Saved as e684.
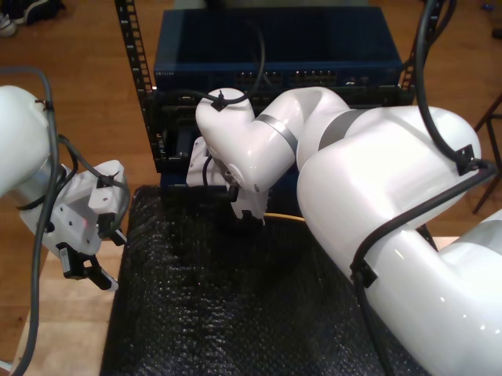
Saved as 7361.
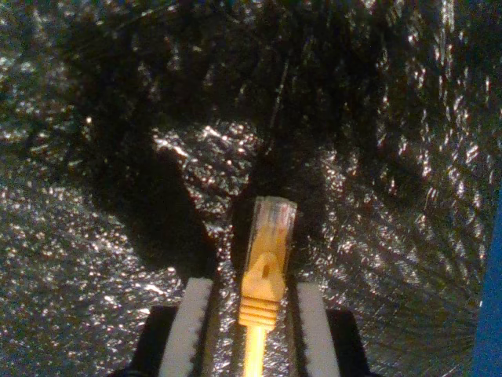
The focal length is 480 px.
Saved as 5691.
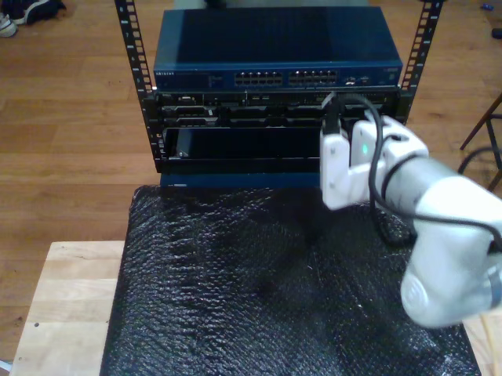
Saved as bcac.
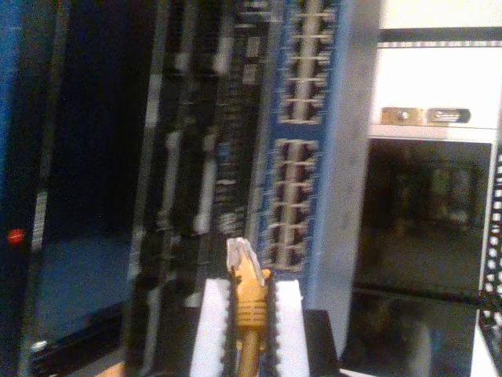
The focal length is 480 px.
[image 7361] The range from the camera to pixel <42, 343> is 15.1cm.
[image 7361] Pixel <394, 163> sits 14.2cm from the camera.
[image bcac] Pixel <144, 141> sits 37.6cm from the camera.
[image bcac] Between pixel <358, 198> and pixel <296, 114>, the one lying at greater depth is pixel <358, 198>.
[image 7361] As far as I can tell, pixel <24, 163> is 12.0cm from the camera.
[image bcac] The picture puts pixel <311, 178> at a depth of 34.3cm.
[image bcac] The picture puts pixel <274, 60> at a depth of 34.4cm.
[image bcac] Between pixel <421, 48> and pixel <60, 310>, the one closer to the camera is pixel <60, 310>.
